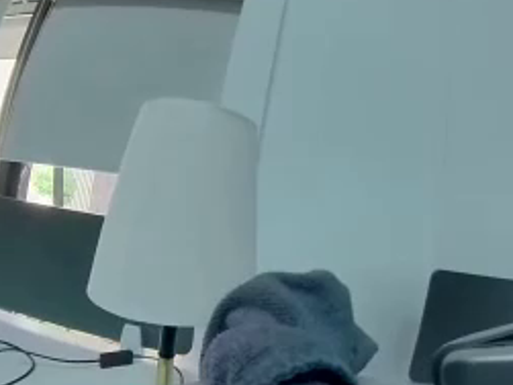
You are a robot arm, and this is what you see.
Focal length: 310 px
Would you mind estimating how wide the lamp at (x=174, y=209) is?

Roughly 12.9 centimeters

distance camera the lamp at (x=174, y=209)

Roughly 22.0 centimeters

